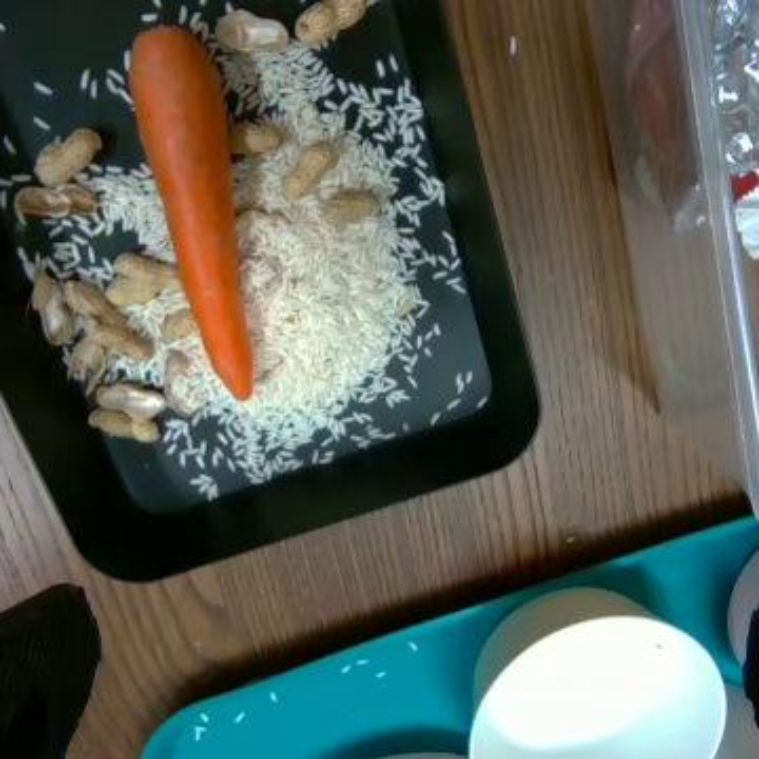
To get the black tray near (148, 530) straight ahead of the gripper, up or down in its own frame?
down
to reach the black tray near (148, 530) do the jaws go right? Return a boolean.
false
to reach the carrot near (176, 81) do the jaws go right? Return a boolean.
false
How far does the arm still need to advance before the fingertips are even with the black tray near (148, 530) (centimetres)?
16.2 centimetres
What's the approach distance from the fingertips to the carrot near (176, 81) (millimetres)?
177 millimetres
